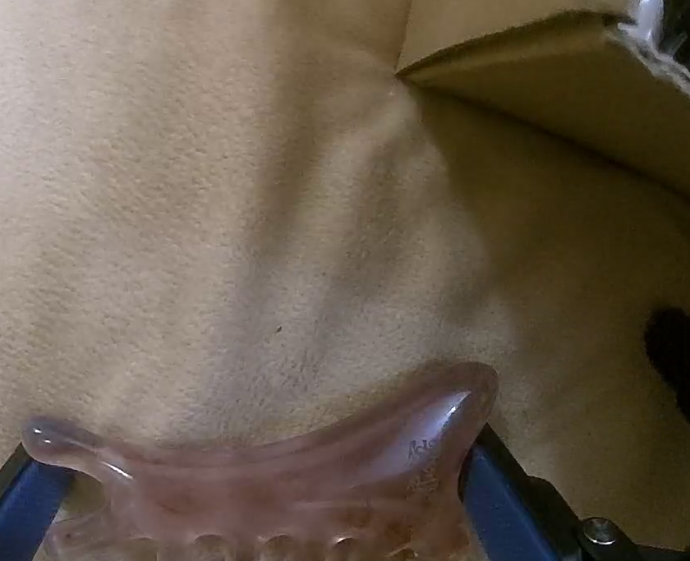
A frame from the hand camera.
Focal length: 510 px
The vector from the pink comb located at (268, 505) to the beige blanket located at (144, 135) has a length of 8.4 cm.
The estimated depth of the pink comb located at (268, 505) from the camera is 9.6 cm.
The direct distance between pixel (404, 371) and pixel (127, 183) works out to 7.4 cm.
